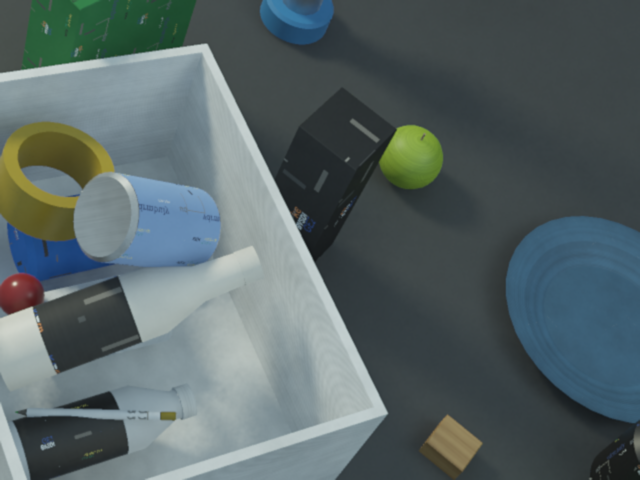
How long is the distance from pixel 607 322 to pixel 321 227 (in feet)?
1.222

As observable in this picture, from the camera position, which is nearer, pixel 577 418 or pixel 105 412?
pixel 105 412

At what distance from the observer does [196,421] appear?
1126 millimetres

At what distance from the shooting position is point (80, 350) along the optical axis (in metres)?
1.000

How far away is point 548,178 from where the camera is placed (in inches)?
56.43

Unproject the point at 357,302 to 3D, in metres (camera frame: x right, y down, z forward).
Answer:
(0.039, 0.064, 1.256)

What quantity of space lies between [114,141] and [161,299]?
264 millimetres

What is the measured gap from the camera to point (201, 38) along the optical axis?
4.560 feet

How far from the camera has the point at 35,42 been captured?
1.162 m

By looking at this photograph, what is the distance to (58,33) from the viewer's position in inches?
44.28

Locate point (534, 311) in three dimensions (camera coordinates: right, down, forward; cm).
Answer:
(23.0, 7.7, 130.8)

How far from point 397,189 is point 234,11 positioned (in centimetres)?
29.2

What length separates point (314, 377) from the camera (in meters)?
1.082

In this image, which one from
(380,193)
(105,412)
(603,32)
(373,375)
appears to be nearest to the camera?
(105,412)

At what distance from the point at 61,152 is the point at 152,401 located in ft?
0.820

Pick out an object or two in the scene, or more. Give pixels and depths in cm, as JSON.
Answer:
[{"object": "block", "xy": [450, 447], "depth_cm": 116.8}]

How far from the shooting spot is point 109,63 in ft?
3.635

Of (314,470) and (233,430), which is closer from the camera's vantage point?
(314,470)
